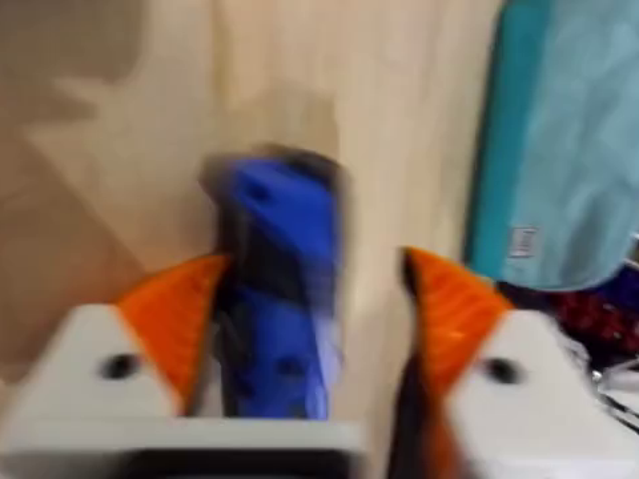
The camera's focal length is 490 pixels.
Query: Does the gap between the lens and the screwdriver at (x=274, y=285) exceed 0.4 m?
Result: No
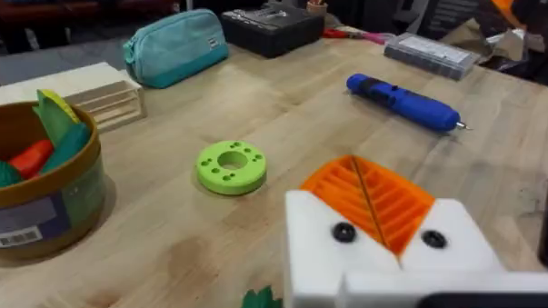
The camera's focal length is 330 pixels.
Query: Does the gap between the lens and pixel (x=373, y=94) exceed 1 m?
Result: No
